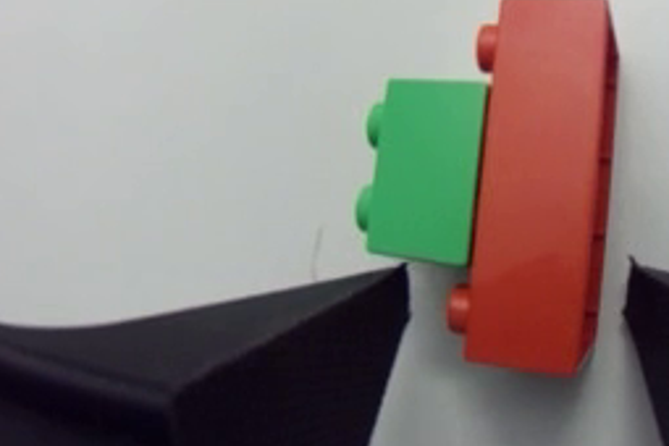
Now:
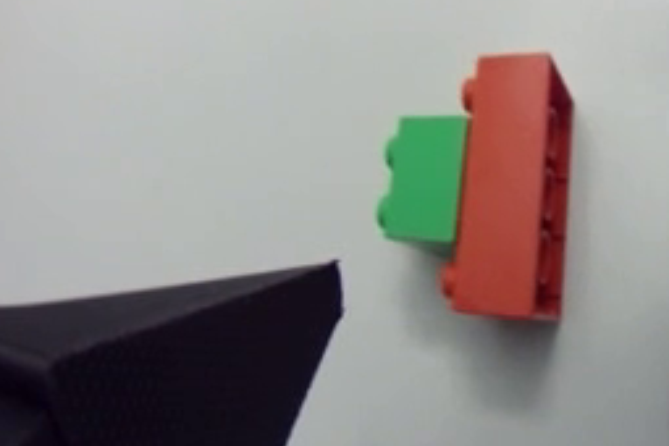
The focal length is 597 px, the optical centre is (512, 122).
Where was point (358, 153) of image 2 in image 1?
out of view
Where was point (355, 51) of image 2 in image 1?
out of view
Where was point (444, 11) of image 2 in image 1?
out of view
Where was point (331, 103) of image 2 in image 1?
out of view
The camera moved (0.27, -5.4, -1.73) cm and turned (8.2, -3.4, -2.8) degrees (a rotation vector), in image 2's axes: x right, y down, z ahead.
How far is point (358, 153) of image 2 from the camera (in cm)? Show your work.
Match in image 1: out of view, so can't triangulate
Estimated depth ≈ 18.9 cm
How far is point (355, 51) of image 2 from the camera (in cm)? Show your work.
Match in image 1: out of view, so can't triangulate
Estimated depth ≈ 20.3 cm
